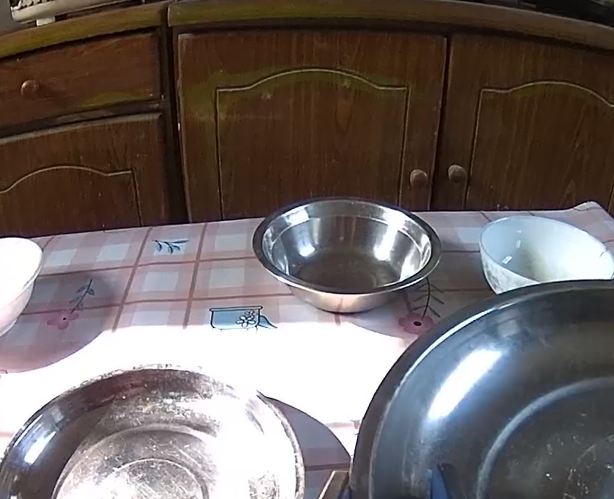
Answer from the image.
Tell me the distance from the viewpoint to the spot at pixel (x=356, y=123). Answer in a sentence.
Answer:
In camera coordinates, the spot at pixel (x=356, y=123) has a depth of 30.7 in.
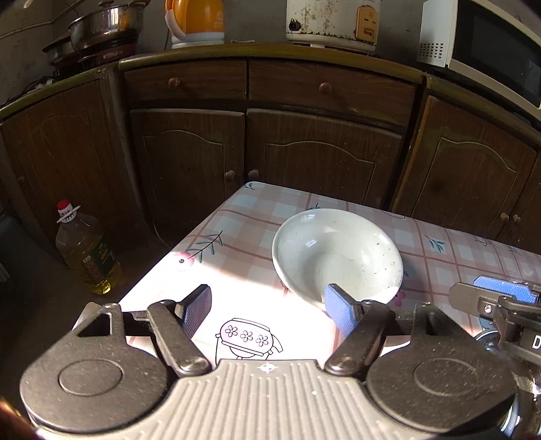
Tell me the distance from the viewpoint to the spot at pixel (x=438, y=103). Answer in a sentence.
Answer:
In camera coordinates, the spot at pixel (x=438, y=103) has a depth of 15.7 in.
